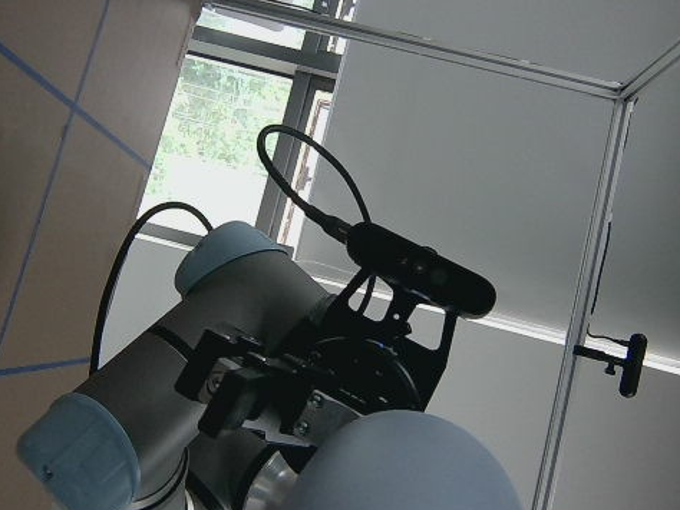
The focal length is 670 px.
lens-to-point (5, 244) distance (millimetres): 853
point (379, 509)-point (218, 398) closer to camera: point (379, 509)
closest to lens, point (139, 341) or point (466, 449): point (466, 449)
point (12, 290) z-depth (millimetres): 901
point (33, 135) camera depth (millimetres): 855
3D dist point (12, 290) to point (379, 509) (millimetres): 878
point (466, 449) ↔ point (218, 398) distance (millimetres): 123
